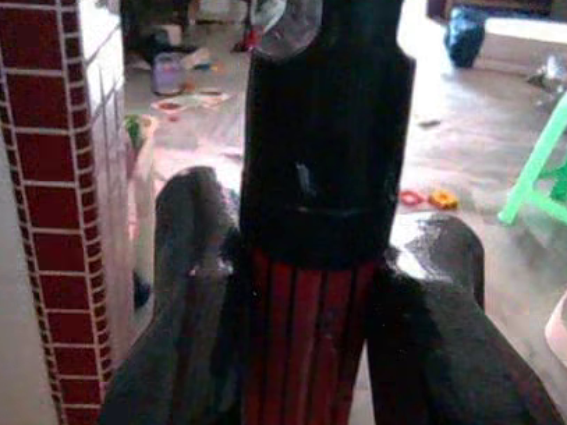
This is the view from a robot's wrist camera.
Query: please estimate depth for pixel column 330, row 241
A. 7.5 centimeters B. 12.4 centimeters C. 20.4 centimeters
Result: A. 7.5 centimeters
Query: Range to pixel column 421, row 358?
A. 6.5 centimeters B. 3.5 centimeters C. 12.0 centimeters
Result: A. 6.5 centimeters
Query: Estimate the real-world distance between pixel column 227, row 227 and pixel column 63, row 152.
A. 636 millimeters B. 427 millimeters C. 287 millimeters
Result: B. 427 millimeters
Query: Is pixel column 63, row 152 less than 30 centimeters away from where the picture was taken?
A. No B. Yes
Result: A. No
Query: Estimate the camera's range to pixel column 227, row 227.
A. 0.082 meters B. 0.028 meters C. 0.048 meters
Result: A. 0.082 meters
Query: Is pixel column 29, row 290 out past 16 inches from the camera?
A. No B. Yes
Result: B. Yes
